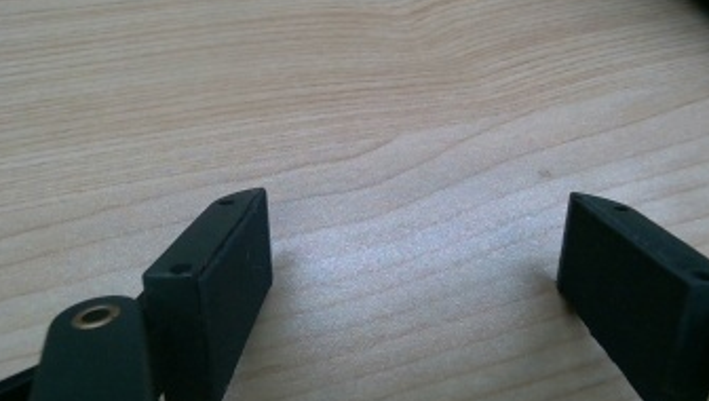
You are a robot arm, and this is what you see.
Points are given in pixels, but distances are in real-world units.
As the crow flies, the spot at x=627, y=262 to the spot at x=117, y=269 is 10.8 centimeters.
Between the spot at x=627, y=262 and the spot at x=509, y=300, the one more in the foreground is the spot at x=627, y=262.
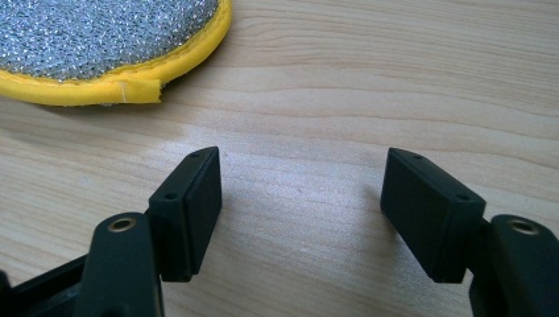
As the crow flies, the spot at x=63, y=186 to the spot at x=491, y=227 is 13.7 centimeters.
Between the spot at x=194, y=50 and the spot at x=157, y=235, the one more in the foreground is the spot at x=157, y=235.
